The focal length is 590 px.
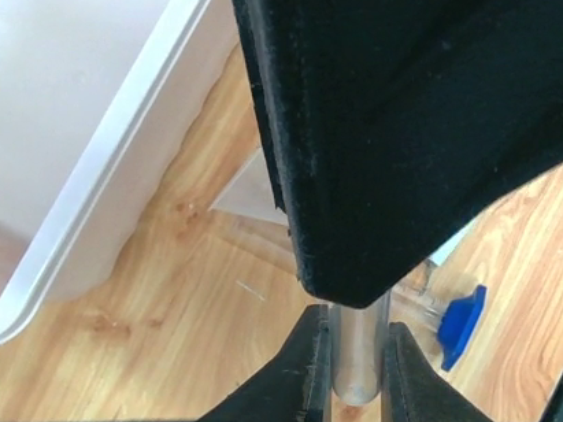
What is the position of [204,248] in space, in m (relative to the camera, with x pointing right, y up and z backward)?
(-0.049, -0.026, -0.404)

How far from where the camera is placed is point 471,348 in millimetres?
377

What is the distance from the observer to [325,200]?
0.235ft

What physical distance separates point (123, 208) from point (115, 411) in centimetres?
13.9

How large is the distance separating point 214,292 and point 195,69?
0.473 feet

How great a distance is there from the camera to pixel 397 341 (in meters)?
0.119

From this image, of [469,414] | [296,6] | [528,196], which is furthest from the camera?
[528,196]

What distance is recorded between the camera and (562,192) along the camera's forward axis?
38.5 cm

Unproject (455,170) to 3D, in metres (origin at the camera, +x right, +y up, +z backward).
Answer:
(0.021, 0.005, -0.071)

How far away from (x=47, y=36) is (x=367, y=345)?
38.1 centimetres

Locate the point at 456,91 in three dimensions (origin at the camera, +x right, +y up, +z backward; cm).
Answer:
(1.9, 1.3, -6.3)

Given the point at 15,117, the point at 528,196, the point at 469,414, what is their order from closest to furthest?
the point at 469,414, the point at 528,196, the point at 15,117

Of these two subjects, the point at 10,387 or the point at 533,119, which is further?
the point at 10,387

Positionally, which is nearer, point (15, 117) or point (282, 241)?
point (282, 241)

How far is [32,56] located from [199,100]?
0.123 meters

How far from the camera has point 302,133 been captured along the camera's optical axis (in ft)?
0.213

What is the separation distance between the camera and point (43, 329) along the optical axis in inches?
16.01

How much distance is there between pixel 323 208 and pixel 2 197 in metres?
0.394

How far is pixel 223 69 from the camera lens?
1.371ft

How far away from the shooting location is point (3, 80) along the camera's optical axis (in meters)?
0.429

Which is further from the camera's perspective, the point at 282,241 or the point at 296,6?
the point at 282,241

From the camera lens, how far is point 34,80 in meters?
0.427

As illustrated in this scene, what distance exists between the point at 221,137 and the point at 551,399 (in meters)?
0.287
